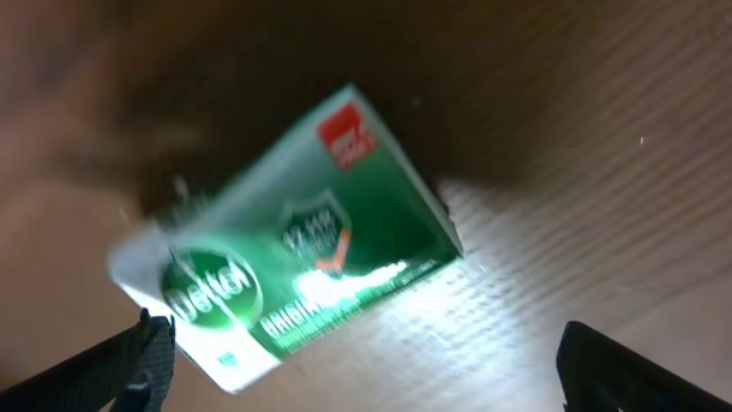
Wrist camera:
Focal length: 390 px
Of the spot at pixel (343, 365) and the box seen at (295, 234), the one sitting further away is the spot at pixel (343, 365).
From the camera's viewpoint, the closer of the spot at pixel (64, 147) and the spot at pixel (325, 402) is the spot at pixel (64, 147).
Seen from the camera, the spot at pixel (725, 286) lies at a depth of 13.6 centimetres.
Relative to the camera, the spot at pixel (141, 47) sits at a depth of 11.3 centimetres.
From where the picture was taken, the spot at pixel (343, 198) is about 9.6 centimetres away.
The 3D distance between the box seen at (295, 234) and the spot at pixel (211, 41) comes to 6.3 centimetres.
